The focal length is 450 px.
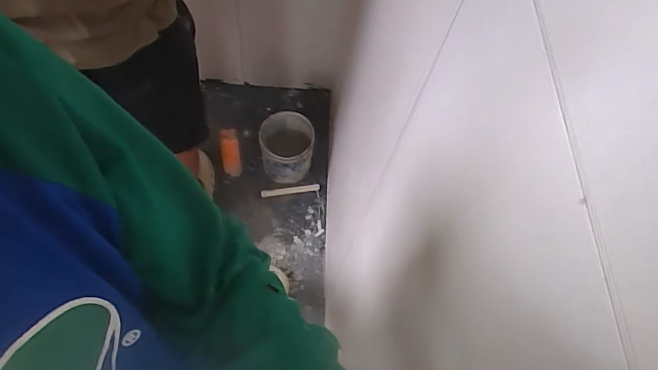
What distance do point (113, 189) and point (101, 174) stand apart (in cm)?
1.0

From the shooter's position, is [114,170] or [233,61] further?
[233,61]

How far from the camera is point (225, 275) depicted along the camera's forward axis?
1.023ft

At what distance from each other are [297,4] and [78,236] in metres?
1.410

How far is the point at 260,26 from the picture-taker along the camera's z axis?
1.545m

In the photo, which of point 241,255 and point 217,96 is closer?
point 241,255

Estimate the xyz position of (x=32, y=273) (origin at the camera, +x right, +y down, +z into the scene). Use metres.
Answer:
(-0.124, 0.037, 0.181)

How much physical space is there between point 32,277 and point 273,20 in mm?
1468

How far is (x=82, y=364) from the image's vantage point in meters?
0.212

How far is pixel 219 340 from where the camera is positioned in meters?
0.302

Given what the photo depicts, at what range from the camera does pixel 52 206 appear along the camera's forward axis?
0.601 feet

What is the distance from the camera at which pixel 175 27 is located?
0.892 meters

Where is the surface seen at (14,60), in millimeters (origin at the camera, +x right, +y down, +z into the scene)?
(-125, -49, 170)

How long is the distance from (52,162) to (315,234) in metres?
1.363

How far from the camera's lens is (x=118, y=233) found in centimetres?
22.3

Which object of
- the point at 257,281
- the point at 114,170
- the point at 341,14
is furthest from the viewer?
the point at 341,14

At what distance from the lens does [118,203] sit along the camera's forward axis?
22.0 cm

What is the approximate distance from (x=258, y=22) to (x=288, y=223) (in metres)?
0.702

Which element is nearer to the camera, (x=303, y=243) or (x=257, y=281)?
(x=257, y=281)

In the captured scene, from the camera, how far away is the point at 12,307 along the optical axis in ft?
0.572

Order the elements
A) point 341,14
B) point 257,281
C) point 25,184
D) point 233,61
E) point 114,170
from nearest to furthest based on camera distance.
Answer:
1. point 25,184
2. point 114,170
3. point 257,281
4. point 341,14
5. point 233,61

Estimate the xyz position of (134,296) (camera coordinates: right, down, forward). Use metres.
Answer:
(-0.109, 0.062, 0.244)

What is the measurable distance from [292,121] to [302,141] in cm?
7.8
